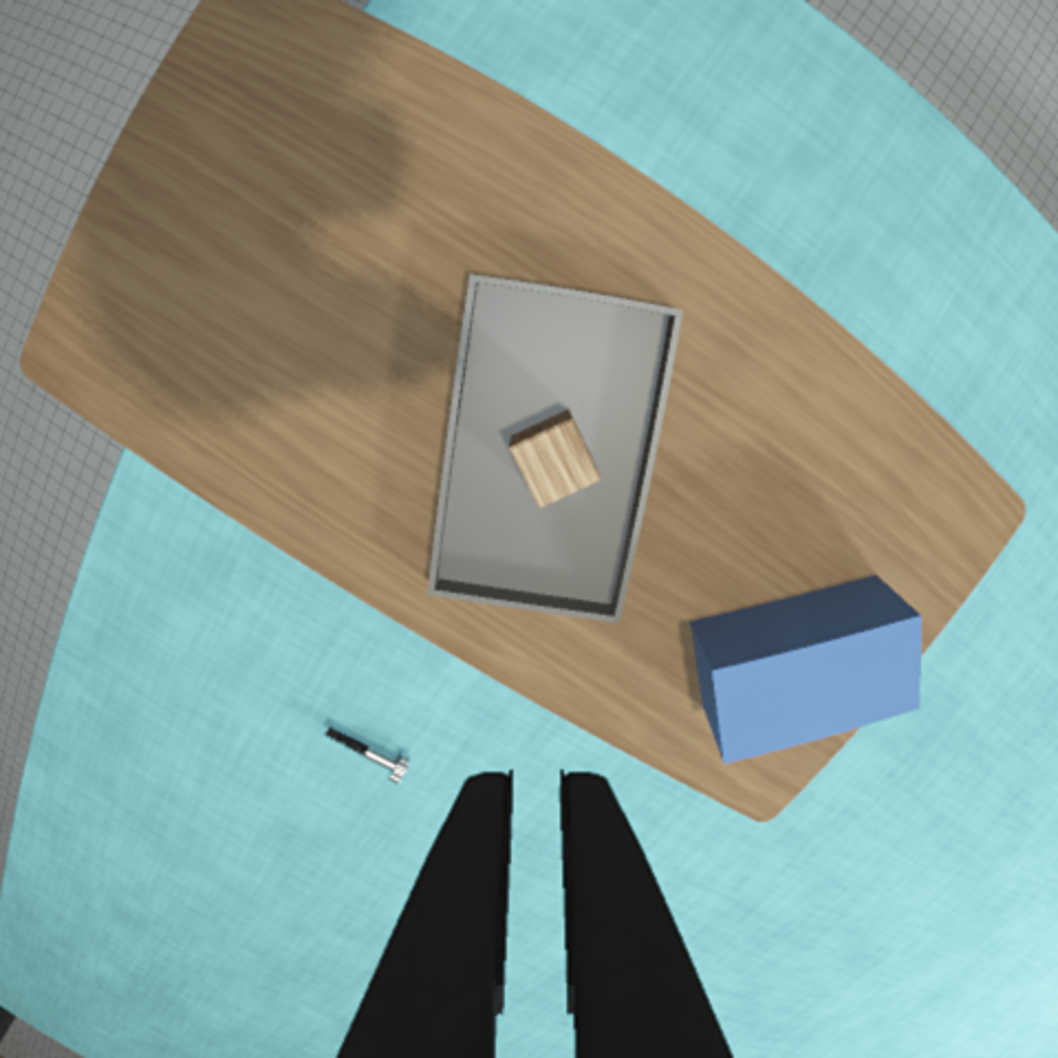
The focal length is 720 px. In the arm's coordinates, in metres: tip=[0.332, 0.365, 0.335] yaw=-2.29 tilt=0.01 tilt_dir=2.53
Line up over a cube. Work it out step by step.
Cube: at (554, 459)
Spot straight below the gripper: (534, 442)
Error right in the image: about 0.009 m
Error up in the image: about -0.008 m
Image right, in the arm's axes = (cos(yaw), sin(yaw)) = (cos(-2.29), sin(-2.29)) = (-0.659, -0.752)
Image up, in the arm's axes = (-sin(yaw), cos(yaw)) = (0.752, -0.659)
Move = error right * image right + error up * image up = 0.009 * (-0.659, -0.752) + (-0.008) * (0.752, -0.659) = (-0.012, -0.001) m
Goal = tip + move = (0.332, 0.365) + (-0.012, -0.001) = (0.320, 0.364) m
Distance to move = sqrt((-0.012)^2 + (-0.001)^2) = 0.012 m
Lined up before moving (within 0.02 m)? 0.012 < 0.02, so yes
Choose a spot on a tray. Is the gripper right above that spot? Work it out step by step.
Tray: at (519, 389)
Spot straight below the gripper: (534, 442)
Error right in the image: about -0.007 m
Error up in the image: about 0.020 m
Image right, in the arm's axes = (cos(yaw), sin(yaw)) = (cos(-2.29), sin(-2.29)) = (-0.659, -0.752)
Image up, in the arm's axes = (-sin(yaw), cos(yaw)) = (0.752, -0.659)
Move = error right * image right + error up * image up = -0.007 * (-0.659, -0.752) + 0.020 * (0.752, -0.659) = (0.020, -0.008) m
Goal = tip + move = (0.332, 0.365) + (0.020, -0.008) = (0.352, 0.357) m
Distance to move = sqrt(0.020^2 + (-0.008)^2) = 0.022 m
Lined up (within 0.02 m)? 0.022 >= 0.02, so no
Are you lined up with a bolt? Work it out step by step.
Bolt: at (373, 754)
Spot straight below the gripper: (534, 442)
Error right in the image: about -0.094 m
Error up in the image: about -0.185 m
Image right, in the arm's axes = (cos(yaw), sin(yaw)) = (cos(-2.29), sin(-2.29)) = (-0.659, -0.752)
Image up, in the arm's axes = (-sin(yaw), cos(yaw)) = (0.752, -0.659)
Move = error right * image right + error up * image up = -0.094 * (-0.659, -0.752) + (-0.185) * (0.752, -0.659) = (-0.077, 0.193) m
Goal = tip + move = (0.332, 0.365) + (-0.077, 0.193) = (0.255, 0.558) m
Distance to move = sqrt((-0.077)^2 + 0.193^2) = 0.208 m
Lined up (within 0.02 m)? 0.208 >= 0.02, so no
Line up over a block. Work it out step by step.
Block: at (807, 666)
Spot straight below the gripper: (534, 442)
Error right in the image: about 0.132 m
Error up in the image: about -0.105 m
Image right, in the arm's axes = (cos(yaw), sin(yaw)) = (cos(-2.29), sin(-2.29)) = (-0.659, -0.752)
Image up, in the arm's axes = (-sin(yaw), cos(yaw)) = (0.752, -0.659)
Move = error right * image right + error up * image up = 0.132 * (-0.659, -0.752) + (-0.105) * (0.752, -0.659) = (-0.166, -0.030) m
Goal = tip + move = (0.332, 0.365) + (-0.166, -0.030) = (0.166, 0.335) m
Distance to move = sqrt((-0.166)^2 + (-0.030)^2) = 0.169 m
Lined up before moving (within 0.02 m)? 0.169 >= 0.02, so no
